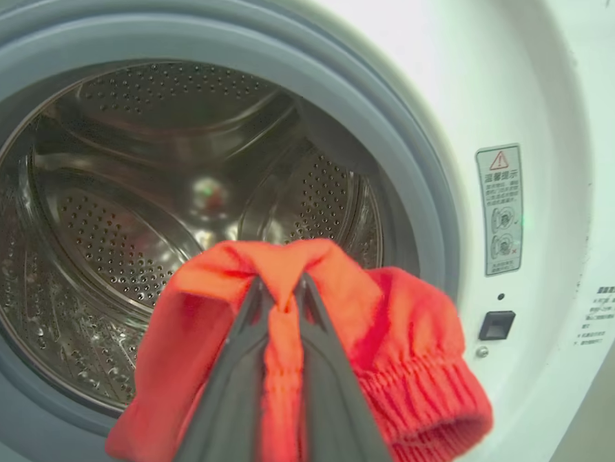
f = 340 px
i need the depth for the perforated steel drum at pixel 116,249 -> 53.9 centimetres
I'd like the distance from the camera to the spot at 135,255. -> 54.8 centimetres
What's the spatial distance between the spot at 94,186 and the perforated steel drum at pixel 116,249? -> 10.8 centimetres
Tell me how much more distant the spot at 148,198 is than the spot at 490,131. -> 32.7 centimetres
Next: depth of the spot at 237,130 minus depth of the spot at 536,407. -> 24.2 centimetres
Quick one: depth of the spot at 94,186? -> 50.0 centimetres
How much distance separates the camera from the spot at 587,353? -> 25.2 centimetres
